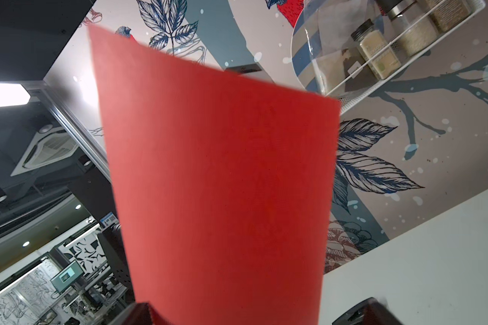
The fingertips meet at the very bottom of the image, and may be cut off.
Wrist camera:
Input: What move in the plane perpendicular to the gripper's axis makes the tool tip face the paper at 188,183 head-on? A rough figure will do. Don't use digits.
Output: one inch to the left, two inches up
